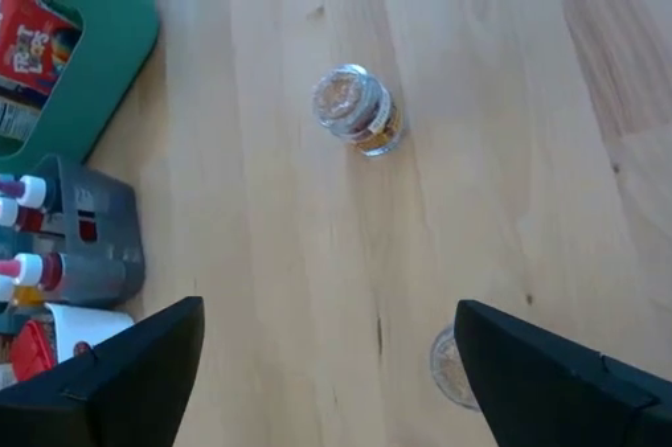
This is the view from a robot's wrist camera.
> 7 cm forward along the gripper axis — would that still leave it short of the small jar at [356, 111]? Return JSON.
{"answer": true}
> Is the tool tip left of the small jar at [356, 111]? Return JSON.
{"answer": true}
